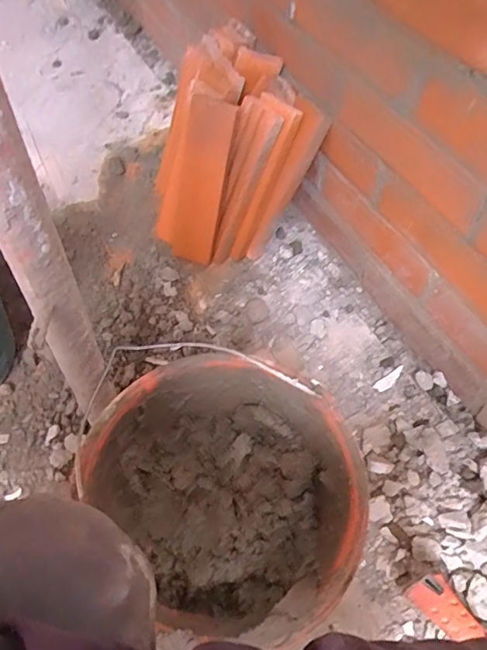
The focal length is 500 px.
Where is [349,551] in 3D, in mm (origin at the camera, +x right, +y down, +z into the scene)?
(84, 180, 400)

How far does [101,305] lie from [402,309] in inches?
16.50

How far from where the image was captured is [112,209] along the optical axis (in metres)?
0.87

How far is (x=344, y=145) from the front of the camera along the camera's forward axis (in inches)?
25.71

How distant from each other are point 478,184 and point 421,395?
0.900ft

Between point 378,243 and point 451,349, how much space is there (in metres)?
0.17

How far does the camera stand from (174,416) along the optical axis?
49.7 centimetres

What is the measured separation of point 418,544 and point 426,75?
46.9 cm

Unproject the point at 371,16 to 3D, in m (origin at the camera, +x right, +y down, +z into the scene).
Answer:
(0.132, -0.317, 0.516)

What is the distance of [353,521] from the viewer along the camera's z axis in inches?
16.09

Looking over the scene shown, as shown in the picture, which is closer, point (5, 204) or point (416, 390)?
point (5, 204)

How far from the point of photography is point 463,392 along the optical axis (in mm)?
615

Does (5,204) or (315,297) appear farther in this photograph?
(315,297)

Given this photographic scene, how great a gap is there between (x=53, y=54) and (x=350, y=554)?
1362 millimetres

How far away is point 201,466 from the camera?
1.590 ft

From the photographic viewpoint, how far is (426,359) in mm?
652

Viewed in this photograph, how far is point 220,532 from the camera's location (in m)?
0.44

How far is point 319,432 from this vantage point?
46.6cm

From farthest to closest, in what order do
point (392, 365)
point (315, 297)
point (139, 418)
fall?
point (315, 297) → point (392, 365) → point (139, 418)

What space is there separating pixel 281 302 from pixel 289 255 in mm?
87

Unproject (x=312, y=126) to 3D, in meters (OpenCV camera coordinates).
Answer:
(0.090, -0.260, 0.655)

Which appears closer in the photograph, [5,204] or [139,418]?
[5,204]

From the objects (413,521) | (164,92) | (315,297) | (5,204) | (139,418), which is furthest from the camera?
(164,92)
